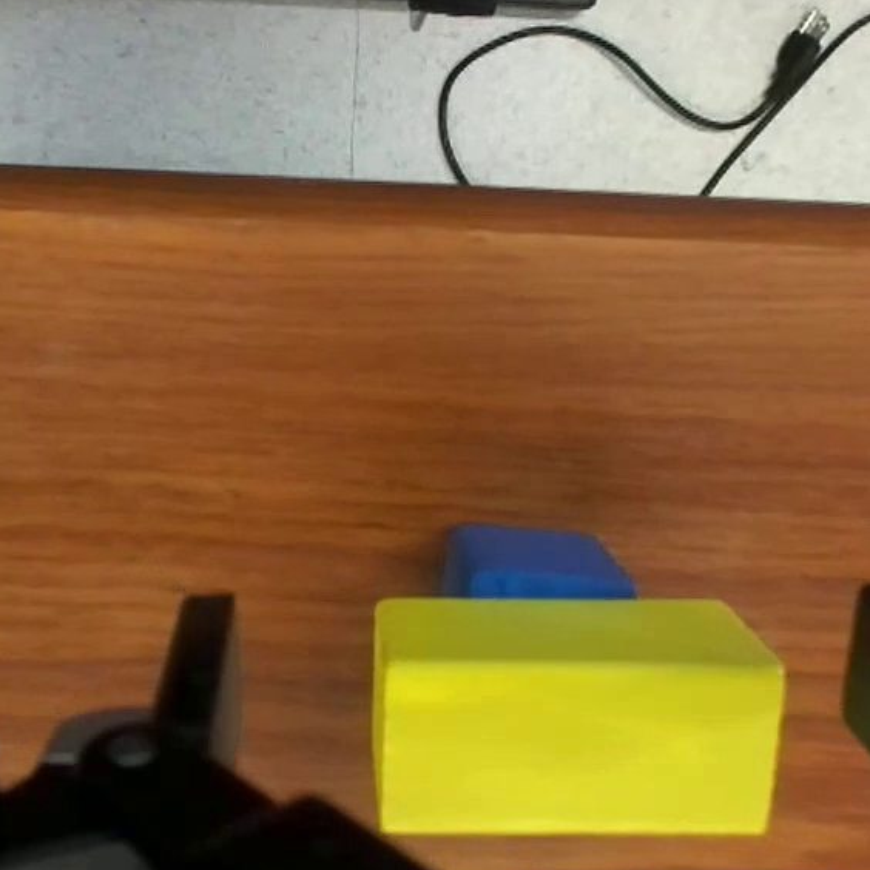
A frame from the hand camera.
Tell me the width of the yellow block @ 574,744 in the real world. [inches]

~1.3 in

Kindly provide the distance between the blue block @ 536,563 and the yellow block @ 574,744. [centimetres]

~5.3 cm

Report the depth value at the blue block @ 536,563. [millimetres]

~204 mm

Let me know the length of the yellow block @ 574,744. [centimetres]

~5.6 cm

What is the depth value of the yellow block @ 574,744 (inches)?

~6.2 in

